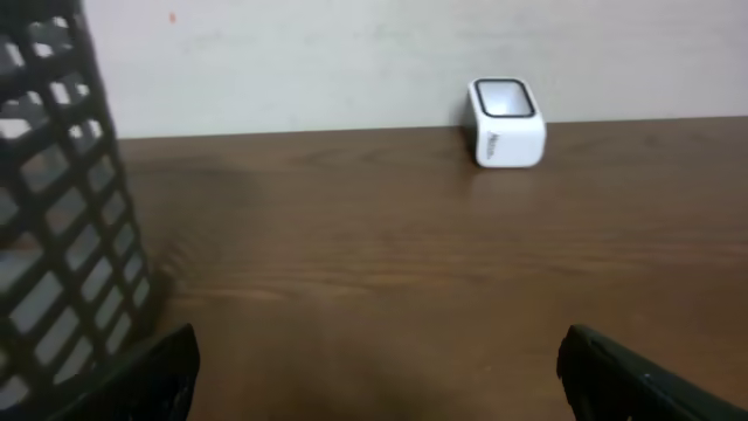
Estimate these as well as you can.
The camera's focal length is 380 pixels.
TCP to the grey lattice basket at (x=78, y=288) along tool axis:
8 cm
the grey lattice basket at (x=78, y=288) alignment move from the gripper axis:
Left: 15 cm, down: 4 cm
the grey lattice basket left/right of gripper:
Left
